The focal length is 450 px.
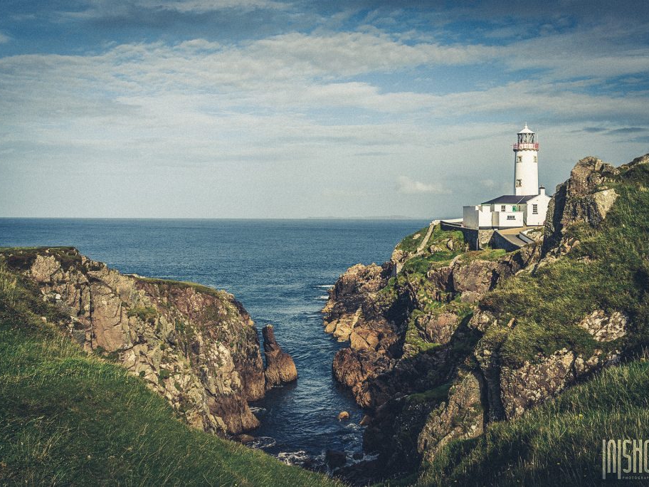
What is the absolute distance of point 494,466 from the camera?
13327 mm

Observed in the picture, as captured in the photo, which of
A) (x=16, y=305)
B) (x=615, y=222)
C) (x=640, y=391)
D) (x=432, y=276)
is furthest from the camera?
(x=432, y=276)

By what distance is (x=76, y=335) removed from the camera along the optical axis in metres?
24.6

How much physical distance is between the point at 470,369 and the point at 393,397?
19494 mm

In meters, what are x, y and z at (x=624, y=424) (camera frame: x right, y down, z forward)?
(7.27, 4.39, 10.94)

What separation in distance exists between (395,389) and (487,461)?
30.9m

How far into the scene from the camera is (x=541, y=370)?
20312mm

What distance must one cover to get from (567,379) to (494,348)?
3346 millimetres

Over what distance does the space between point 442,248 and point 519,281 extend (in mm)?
46066

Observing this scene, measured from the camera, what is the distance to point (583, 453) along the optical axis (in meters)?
10.4

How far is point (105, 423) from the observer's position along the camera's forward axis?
14.0 m

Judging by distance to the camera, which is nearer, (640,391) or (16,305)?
(640,391)

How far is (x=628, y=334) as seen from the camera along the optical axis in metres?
19.6

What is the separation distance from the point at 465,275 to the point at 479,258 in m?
4.19

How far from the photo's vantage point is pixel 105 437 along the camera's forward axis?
13.1m

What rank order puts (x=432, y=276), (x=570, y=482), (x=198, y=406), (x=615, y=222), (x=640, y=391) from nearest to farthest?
(x=570, y=482) → (x=640, y=391) → (x=615, y=222) → (x=198, y=406) → (x=432, y=276)

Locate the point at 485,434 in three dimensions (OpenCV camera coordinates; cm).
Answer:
(558, 662, 1559)

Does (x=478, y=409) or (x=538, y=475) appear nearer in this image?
(x=538, y=475)

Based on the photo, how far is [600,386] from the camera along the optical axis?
14250 millimetres

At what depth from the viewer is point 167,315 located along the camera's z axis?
138 feet

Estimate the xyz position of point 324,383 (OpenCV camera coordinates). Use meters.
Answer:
(-0.05, 16.22, 52.06)

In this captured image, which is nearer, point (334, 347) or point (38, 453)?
point (38, 453)

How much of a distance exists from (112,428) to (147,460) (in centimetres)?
182
